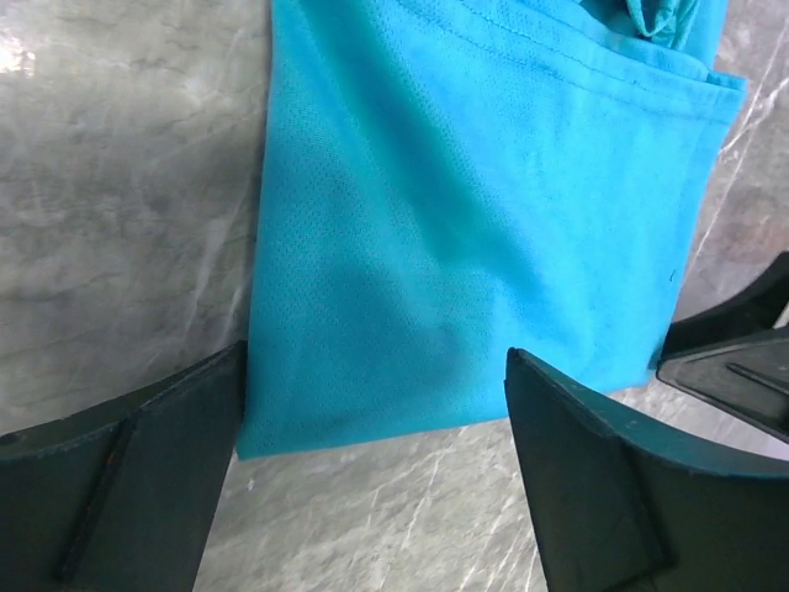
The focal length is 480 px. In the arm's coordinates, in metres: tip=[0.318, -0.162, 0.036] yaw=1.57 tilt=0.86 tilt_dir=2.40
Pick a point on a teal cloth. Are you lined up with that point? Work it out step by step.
Teal cloth: at (486, 167)
Going straight down, the gripper lands at: (344, 340)
Gap right in the picture ≈ 0.050 m
Gap up in the picture ≈ 0.056 m
Picture right, in the arm's axes = (cos(yaw), sin(yaw)) = (cos(1.57), sin(1.57)) = (0.001, 1.000)
Picture up, in the arm's axes = (-sin(yaw), cos(yaw)) = (-1.000, 0.001)
Move = gap right · picture right + gap up · picture up = 0.050 · (0.001, 1.000) + 0.056 · (-1.000, 0.001) = (-0.056, 0.050) m
Target = tip + move = (0.318, -0.162) + (-0.056, 0.050) = (0.262, -0.112) m
Length of the move = √((-0.056)² + 0.050²) = 0.075 m
Lined up (within 0.02 m)? 0.075 ≥ 0.02, so no
